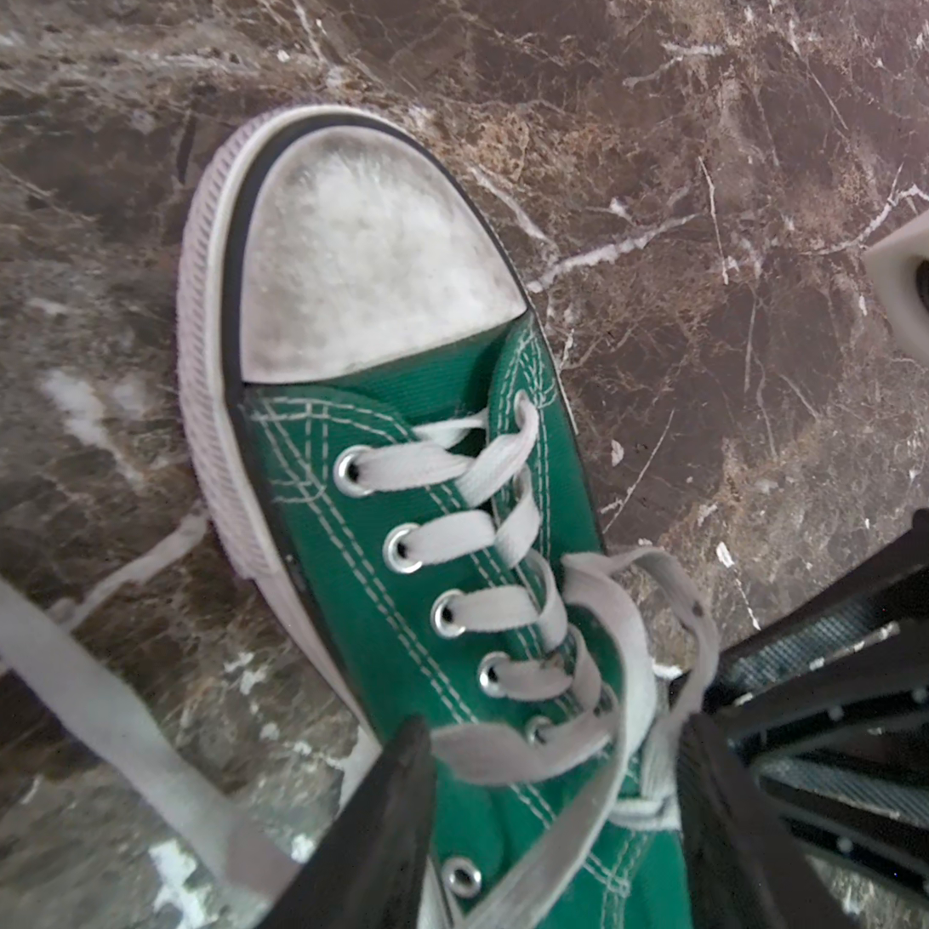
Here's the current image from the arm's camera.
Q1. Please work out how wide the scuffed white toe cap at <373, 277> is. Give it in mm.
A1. 53 mm

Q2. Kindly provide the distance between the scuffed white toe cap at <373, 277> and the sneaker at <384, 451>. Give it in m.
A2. 0.034 m

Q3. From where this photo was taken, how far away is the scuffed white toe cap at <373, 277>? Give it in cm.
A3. 11.8 cm

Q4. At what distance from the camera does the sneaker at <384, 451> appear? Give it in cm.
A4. 11.4 cm

